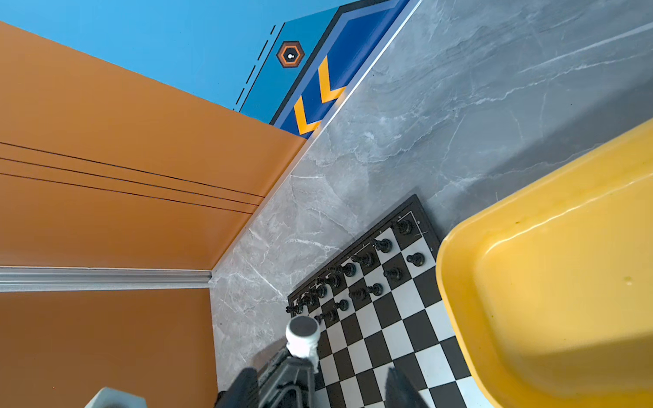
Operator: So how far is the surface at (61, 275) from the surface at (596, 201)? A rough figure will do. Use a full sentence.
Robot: A straight line from the surface at (61, 275) to the surface at (596, 201) would be 105cm long.
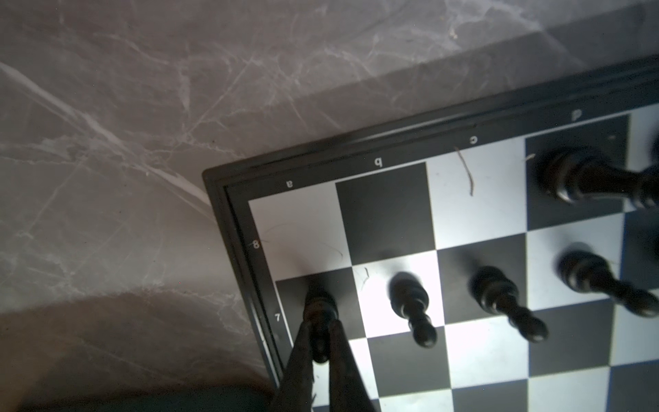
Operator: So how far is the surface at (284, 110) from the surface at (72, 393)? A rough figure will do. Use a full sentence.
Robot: A straight line from the surface at (284, 110) to the surface at (72, 393) would be 22cm long.
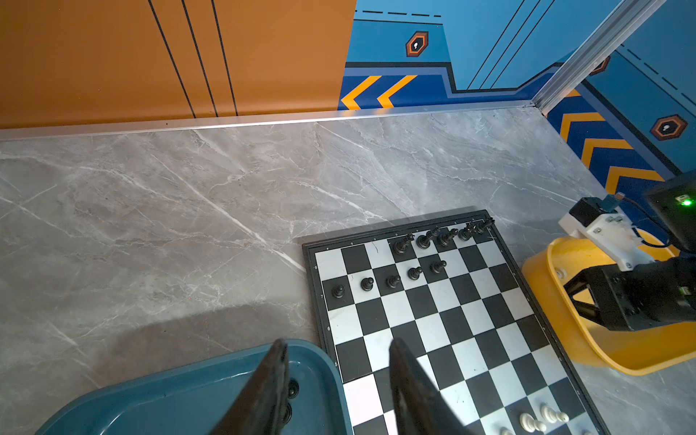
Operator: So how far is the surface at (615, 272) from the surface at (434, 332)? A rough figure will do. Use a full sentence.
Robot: A straight line from the surface at (615, 272) to the surface at (434, 332) would be 22cm long.
